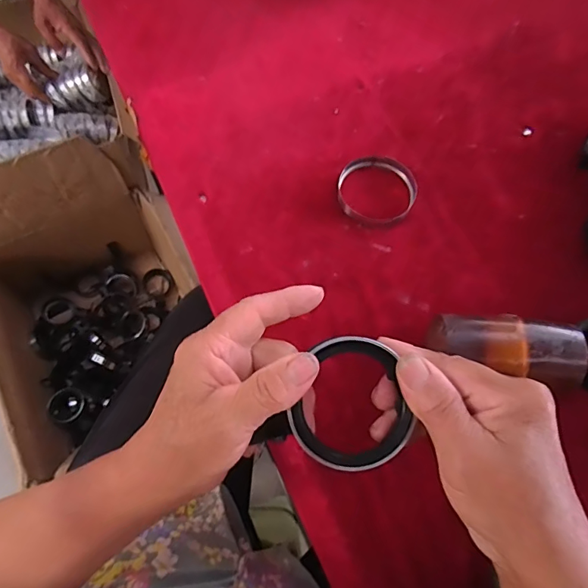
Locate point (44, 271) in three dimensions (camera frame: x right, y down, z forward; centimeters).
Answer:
(-59.1, -5.3, 106.7)

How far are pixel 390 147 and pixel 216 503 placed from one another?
38.7 cm

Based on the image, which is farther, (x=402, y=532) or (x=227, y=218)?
(x=227, y=218)

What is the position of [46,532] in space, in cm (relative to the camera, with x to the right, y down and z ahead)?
(-14.3, 13.8, 26.1)

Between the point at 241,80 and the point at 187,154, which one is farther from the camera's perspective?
the point at 241,80

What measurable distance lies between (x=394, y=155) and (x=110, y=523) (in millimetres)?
387

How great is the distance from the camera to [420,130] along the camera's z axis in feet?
1.53

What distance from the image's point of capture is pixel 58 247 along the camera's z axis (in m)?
1.02

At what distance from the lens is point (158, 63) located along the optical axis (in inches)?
19.16

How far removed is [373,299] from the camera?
0.39m

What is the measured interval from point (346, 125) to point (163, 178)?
0.625 ft

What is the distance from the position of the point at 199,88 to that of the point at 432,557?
474mm

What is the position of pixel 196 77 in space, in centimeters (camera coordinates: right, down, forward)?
(-10.5, -23.3, 48.4)

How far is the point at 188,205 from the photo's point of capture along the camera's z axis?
41.3cm

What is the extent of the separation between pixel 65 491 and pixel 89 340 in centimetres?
84.3

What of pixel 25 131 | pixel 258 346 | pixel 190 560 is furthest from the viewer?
pixel 25 131

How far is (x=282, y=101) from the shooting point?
0.47 meters

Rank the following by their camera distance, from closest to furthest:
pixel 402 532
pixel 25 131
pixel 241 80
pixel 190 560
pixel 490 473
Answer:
1. pixel 490 473
2. pixel 402 532
3. pixel 190 560
4. pixel 241 80
5. pixel 25 131

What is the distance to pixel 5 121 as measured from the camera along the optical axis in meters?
0.92

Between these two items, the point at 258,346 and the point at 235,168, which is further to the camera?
the point at 235,168

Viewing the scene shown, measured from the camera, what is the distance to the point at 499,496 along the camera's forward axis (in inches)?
7.98

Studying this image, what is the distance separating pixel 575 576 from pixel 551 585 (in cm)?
1.1

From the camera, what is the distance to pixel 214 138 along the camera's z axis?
45.2 cm
